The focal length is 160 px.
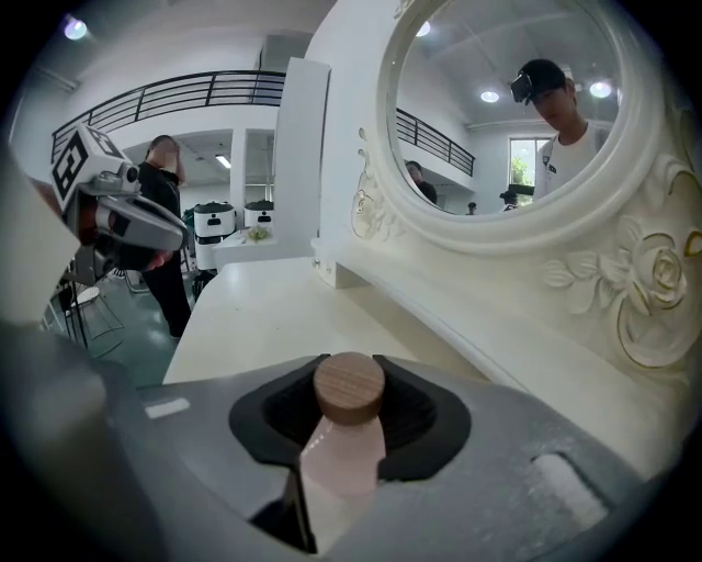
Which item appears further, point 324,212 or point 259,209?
point 259,209

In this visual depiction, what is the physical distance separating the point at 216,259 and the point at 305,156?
74.0cm

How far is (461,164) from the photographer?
0.702 ft

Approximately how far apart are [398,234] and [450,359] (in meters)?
0.244

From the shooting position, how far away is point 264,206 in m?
1.889

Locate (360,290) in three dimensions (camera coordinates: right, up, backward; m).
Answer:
(0.021, -0.028, -0.385)

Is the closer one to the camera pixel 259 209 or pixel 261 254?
pixel 261 254

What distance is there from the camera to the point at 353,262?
282mm

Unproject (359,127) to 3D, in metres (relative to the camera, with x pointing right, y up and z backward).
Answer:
(0.022, 0.431, -0.379)

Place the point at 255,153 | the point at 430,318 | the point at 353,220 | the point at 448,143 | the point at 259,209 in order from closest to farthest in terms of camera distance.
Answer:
the point at 430,318 < the point at 448,143 < the point at 353,220 < the point at 259,209 < the point at 255,153

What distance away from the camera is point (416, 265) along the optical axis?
29.2 cm

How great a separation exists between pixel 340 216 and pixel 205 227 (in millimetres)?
1966

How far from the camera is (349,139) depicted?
44.5 centimetres

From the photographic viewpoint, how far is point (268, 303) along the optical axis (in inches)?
12.23

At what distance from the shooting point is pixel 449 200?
244 millimetres

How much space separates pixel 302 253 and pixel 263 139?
3.045 metres

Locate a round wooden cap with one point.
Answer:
(350, 386)

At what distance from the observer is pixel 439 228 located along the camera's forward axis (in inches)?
9.05
